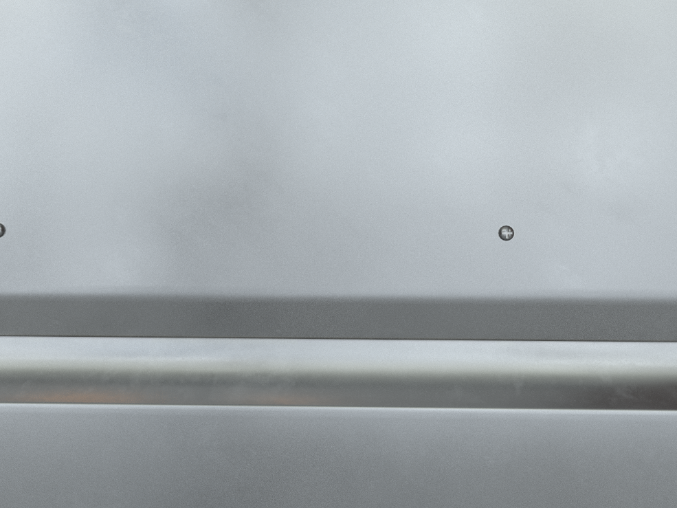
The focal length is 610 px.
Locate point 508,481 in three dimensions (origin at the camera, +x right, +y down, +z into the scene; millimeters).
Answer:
(88, 117, 326)

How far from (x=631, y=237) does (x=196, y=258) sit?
9.5 inches

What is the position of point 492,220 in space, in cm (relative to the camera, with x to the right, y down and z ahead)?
(9, -2, 34)

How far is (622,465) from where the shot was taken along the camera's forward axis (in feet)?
1.07

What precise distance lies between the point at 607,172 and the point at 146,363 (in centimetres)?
28

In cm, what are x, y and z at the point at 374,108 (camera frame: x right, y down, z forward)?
(2, -8, 34)

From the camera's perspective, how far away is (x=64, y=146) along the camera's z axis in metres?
0.34

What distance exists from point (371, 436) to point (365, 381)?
0.03 meters

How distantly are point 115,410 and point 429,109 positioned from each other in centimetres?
24

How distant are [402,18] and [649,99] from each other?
0.48ft

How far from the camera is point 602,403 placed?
328 mm

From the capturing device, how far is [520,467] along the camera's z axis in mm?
326

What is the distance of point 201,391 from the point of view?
1.10 ft

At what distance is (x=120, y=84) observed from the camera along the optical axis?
13.4 inches

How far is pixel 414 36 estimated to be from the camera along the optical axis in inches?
13.3

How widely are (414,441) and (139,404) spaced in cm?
15

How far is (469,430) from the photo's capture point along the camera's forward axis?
327 millimetres

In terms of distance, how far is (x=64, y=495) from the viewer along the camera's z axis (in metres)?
0.33
